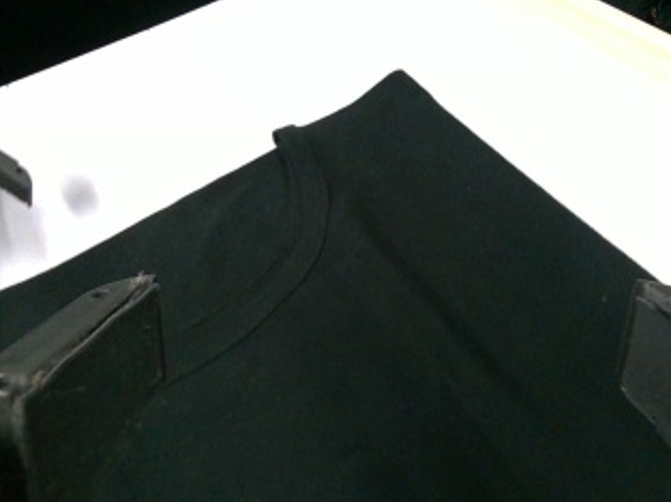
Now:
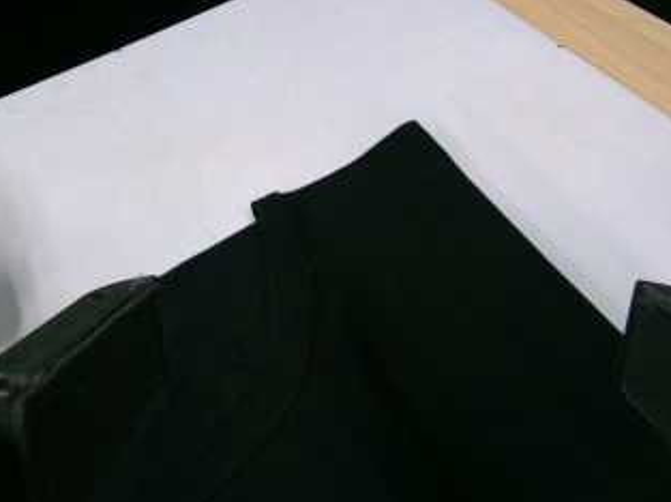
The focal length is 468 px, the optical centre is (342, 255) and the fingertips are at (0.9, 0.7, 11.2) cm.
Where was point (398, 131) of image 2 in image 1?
[388, 78]
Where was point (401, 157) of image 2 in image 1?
[394, 99]
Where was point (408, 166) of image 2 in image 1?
[399, 103]
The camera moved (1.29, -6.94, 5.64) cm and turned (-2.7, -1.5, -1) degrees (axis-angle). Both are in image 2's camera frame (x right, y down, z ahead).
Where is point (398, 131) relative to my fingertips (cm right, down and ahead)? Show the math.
In image 1: (388, 78)
Lens distortion: small
With the camera's turn undone = (388, 78) rotated by (2.7, 1.5, 1) degrees = (405, 53)
Disparity in y = 53 - 131 = -78 px
Pixels from centre = 53 - 255 = -202 px
Depth = (focal length * move down - pixels from centre * move ahead) / disparity = (468 * (-6.94) - (-202) * 5.64) / (-78) = (-3247.92 - (-1139.28)) / (-78) = -2108.64 / (-78) = 27.0 cm
Right of the camera = (x - centre x) * depth / focal length = (398 - 342) * 27.0 / 468 = 3.2 cm
Down from the camera = (y - centre y) * depth / focal length = (131 - 255) * 27.0 / 468 = -7.2 cm
Offset = (right, down, depth) - fingertips = (3.2, -7.2, 27.0) - (0.9, 0.7, 11.2) = (2.3, -7.9, 15.8) cm
Between the fingers? no
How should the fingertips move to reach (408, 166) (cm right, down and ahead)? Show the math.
In image 1: (399, 103)
Lens distortion: small
With the camera's turn undone = (399, 103) rotated by (2.7, 1.5, 1) degrees = (415, 79)
Disparity in y = 79 - 166 = -87 px
Pixels from centre = 79 - 255 = -176 px
Depth = (focal length * move down - pixels from centre * move ahead) / disparity = (468 * (-6.94) - (-176) * 5.64) / (-87) = (-3247.92 - (-992.64)) / (-87) = -2255.28 / (-87) = 25.9 cm
Right of the camera = (x - centre x) * depth / focal length = (408 - 342) * 25.9 / 468 = 3.7 cm
Down from the camera = (y - centre y) * depth / focal length = (166 - 255) * 25.9 / 468 = -4.9 cm
Offset = (right, down, depth) - fingertips = (3.7, -4.9, 25.9) - (0.9, 0.7, 11.2) = (2.8, -5.6, 14.7) cm
Between the fingers? no
